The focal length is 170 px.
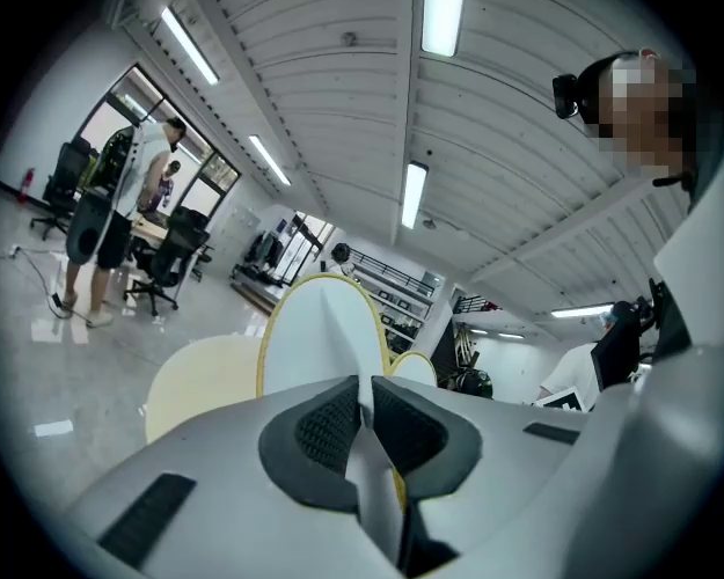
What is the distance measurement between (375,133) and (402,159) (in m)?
0.539

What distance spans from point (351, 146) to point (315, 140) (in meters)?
0.700

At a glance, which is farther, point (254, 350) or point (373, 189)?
point (373, 189)

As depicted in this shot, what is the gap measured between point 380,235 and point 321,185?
1905 mm

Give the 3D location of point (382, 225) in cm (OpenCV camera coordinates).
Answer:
(49.4, -155.2, 405.9)

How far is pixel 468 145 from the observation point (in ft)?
4.379

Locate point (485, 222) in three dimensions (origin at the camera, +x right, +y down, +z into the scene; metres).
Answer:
(1.846, -1.012, 2.198)

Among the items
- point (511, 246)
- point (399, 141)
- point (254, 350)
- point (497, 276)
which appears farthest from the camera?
point (497, 276)

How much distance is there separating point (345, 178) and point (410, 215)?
5.064 feet

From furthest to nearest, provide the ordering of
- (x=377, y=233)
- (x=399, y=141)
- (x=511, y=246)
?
1. (x=377, y=233)
2. (x=511, y=246)
3. (x=399, y=141)

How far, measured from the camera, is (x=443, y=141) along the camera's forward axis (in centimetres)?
146.9

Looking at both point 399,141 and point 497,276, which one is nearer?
point 399,141

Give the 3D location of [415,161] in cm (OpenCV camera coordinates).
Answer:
(55.5, -137.1, 158.4)

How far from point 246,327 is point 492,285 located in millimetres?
5292

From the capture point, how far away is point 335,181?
10.672ft

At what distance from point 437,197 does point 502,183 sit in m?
0.989

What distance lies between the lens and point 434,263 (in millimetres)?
4105

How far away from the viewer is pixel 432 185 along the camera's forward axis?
217.5 cm

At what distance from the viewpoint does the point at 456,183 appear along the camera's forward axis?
6.224 feet

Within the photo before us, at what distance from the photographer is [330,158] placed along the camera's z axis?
2.627 meters

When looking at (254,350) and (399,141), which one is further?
(399,141)

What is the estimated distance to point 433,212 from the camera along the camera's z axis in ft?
8.878

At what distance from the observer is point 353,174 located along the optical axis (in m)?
2.785
